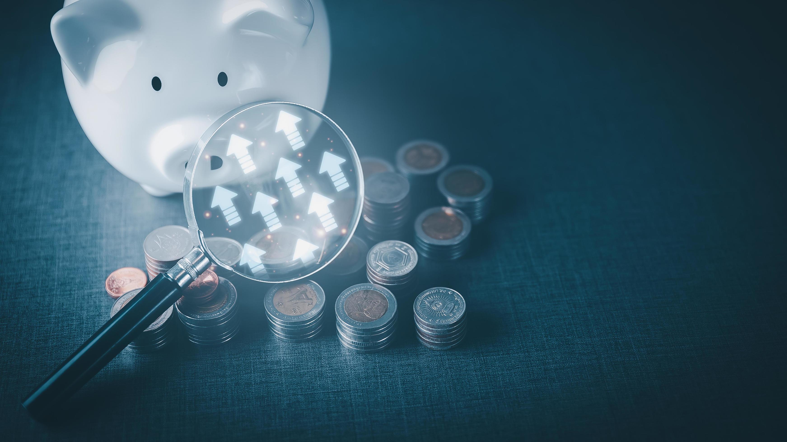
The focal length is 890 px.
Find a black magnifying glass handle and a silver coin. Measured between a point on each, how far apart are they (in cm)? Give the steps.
Black magnifying glass handle: pixel (115, 336), depth ≈ 33.3 cm
Silver coin: pixel (129, 298), depth ≈ 36.9 cm
Difference across the image ≈ 1.2 cm
Depth difference = 36.9 - 33.3 = 3.6 cm
Total distance = √(difference across the image² + depth difference²) = √(1.2² + 3.6²) = 3.8 cm
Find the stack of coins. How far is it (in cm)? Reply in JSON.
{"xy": [366, 318], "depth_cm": 36.1}
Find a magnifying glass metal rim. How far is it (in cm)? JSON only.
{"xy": [191, 172], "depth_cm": 35.1}
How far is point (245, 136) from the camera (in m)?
0.366
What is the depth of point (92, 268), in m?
0.389
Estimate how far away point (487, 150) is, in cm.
45.1
